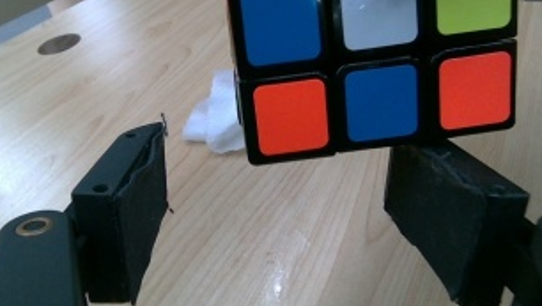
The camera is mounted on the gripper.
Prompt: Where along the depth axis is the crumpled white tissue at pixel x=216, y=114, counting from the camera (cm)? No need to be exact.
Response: 27 centimetres

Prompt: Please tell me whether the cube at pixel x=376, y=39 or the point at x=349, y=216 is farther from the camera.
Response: the point at x=349, y=216

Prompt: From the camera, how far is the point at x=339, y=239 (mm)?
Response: 199 millimetres

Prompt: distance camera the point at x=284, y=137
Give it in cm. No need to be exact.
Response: 8 centimetres

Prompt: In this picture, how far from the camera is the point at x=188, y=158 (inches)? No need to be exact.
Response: 10 inches

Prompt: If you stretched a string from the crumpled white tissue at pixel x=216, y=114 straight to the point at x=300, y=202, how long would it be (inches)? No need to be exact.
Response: 4 inches

